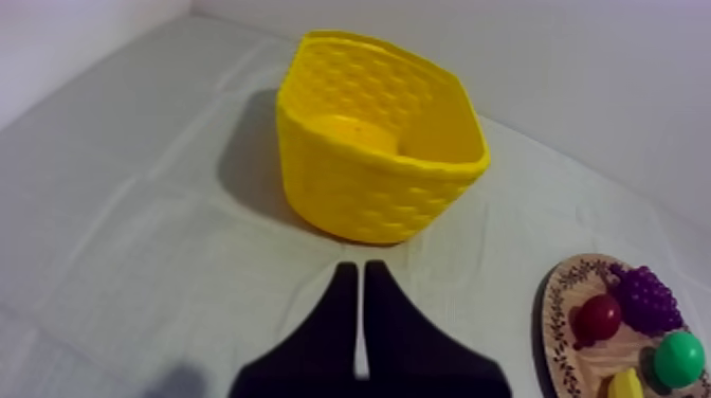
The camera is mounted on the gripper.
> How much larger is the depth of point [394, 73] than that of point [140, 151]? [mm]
Taking point [140, 151] as the reference, point [394, 73] is farther away by 97 mm.
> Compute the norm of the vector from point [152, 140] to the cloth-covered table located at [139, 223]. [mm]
The direct distance between point [152, 140] and the cloth-covered table located at [139, 223] works out to 127 mm.
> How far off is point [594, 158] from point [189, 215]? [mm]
The vector from point [189, 215] to point [594, 158] has a length of 696 mm.
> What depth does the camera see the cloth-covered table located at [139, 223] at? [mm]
The cloth-covered table located at [139, 223] appears at a camera distance of 335 mm.
